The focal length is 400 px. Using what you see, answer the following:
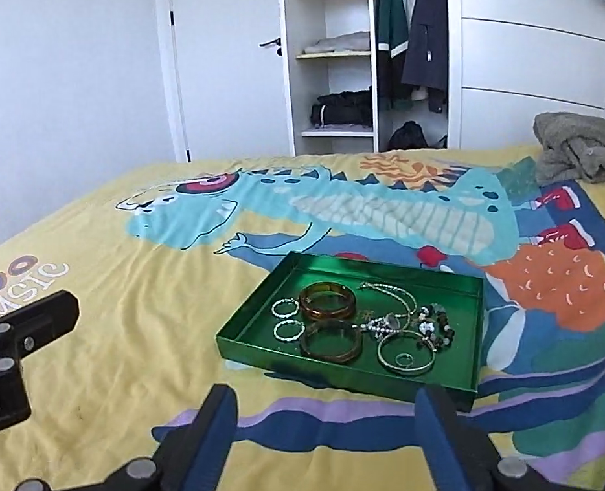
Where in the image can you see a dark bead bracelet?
(434,327)

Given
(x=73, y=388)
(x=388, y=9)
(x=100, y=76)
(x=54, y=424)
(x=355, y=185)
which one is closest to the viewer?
(x=54, y=424)

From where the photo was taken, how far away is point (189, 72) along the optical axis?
244.7cm

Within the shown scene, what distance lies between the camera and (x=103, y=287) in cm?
64.5

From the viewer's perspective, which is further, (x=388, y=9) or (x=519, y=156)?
(x=388, y=9)

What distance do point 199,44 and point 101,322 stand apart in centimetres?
232.3

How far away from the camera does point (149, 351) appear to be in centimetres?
48.7

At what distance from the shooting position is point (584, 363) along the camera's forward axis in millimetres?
347

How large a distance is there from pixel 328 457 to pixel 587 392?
281mm

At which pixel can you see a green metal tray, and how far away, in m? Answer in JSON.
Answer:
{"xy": [268, 350], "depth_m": 0.428}

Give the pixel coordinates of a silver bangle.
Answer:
(405, 353)

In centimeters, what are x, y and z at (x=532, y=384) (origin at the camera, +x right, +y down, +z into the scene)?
(24.5, 14.5, 35.4)

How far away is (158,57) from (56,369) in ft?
8.375

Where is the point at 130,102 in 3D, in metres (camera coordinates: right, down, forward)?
(-1.113, -0.943, 2.289)

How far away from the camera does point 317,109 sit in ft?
6.220

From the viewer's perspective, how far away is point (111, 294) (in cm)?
61.9

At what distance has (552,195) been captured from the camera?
73.0 centimetres

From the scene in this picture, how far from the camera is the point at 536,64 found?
4.163ft

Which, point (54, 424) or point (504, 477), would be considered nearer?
point (504, 477)

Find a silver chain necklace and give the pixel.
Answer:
(394, 297)

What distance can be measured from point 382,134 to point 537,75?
0.761 m
